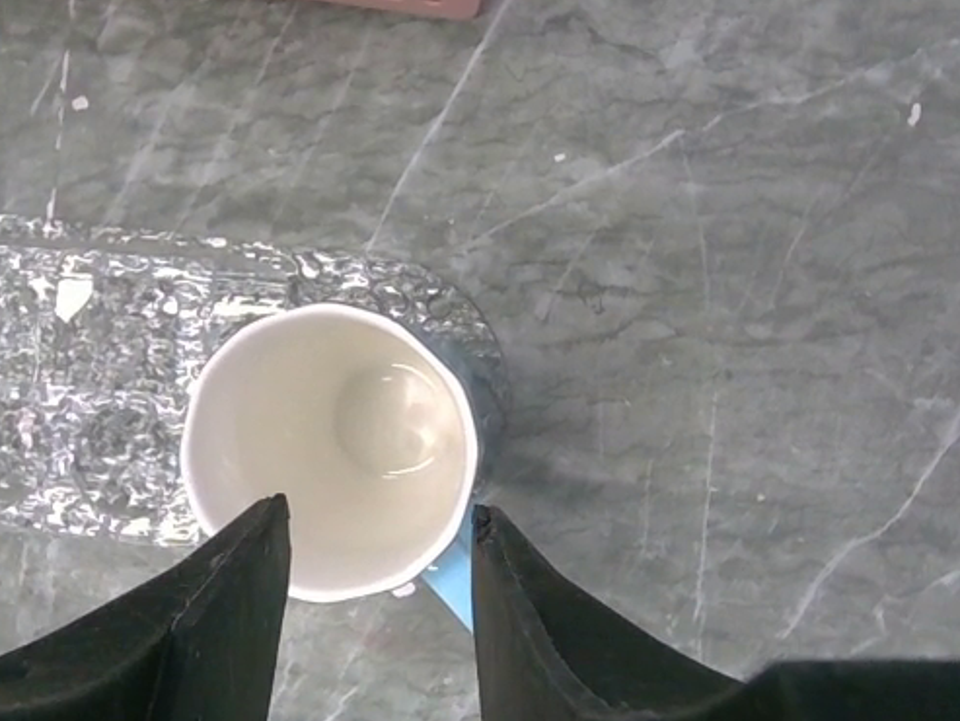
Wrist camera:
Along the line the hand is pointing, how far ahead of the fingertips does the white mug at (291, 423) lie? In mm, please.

Around 98 mm forward.

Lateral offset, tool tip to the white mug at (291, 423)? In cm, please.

My estimate is 3.3 cm left.

